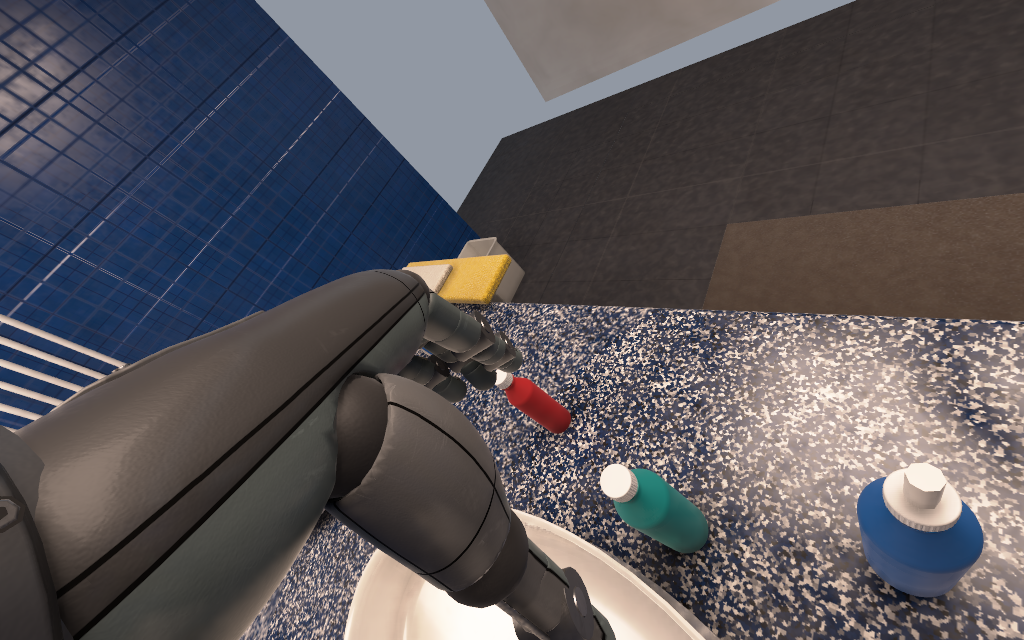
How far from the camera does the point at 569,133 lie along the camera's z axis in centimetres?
319.2

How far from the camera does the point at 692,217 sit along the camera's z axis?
1.941 m

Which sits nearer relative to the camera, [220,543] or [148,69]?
[220,543]

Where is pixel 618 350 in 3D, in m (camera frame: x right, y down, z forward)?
(0.191, 0.055, 0.715)

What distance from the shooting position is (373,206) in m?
2.437

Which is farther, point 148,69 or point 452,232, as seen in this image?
point 452,232

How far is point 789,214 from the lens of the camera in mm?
1639

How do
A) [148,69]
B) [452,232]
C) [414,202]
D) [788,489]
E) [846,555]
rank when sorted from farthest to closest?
[452,232]
[414,202]
[148,69]
[788,489]
[846,555]

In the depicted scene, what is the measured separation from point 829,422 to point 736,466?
0.118 metres

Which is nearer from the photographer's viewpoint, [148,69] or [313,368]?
[313,368]

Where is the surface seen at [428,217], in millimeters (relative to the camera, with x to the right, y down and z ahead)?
(-569, -698, 2713)

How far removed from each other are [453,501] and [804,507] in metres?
0.526

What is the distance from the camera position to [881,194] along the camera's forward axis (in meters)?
1.461

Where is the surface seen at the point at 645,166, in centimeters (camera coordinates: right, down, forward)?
(79.7, -91.6, 237.8)

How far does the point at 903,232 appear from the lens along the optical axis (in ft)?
4.398

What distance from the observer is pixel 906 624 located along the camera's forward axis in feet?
1.194

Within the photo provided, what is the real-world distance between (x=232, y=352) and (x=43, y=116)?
2376 millimetres

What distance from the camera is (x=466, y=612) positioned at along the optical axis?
1.982 ft

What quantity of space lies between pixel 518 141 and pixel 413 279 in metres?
3.938

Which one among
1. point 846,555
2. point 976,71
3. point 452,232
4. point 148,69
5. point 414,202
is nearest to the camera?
point 846,555

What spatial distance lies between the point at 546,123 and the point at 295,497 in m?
3.941

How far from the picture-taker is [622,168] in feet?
8.218

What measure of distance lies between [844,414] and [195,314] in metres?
2.336
